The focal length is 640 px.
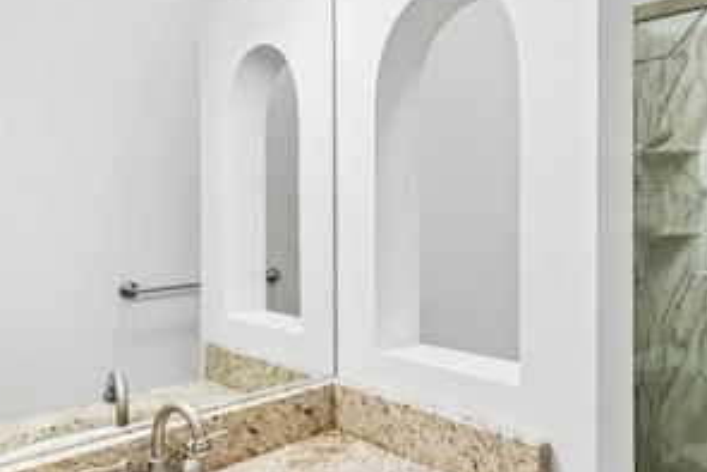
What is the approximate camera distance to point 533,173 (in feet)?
3.44

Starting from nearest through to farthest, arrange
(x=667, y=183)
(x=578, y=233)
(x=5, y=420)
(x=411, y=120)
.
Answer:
(x=578, y=233) → (x=5, y=420) → (x=411, y=120) → (x=667, y=183)

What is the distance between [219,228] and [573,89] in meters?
0.78

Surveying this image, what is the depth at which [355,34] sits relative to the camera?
1.38 m

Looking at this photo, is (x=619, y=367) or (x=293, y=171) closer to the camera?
(x=619, y=367)

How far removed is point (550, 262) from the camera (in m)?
1.04

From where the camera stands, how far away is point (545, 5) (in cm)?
101

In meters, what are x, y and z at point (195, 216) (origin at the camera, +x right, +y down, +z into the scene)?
(-0.29, -0.04, 1.36)

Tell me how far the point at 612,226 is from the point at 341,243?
2.08ft

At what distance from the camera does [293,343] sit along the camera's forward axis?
146 centimetres

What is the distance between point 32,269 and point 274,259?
1.49ft

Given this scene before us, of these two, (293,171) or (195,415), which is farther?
(293,171)

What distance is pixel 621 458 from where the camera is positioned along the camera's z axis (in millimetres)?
1043

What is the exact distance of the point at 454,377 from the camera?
3.95ft

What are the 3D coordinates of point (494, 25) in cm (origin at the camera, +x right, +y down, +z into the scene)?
(53, -79, 231)

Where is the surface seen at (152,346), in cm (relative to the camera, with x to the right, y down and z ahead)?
(-35, 20, 131)

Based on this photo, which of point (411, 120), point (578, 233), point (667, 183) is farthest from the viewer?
point (667, 183)

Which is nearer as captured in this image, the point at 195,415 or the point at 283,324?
the point at 195,415

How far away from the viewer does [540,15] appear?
102cm

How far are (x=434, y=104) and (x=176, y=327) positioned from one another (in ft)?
4.38

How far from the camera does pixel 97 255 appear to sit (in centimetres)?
126

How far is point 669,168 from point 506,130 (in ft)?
2.01

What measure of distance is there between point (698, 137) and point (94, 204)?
63.2 inches
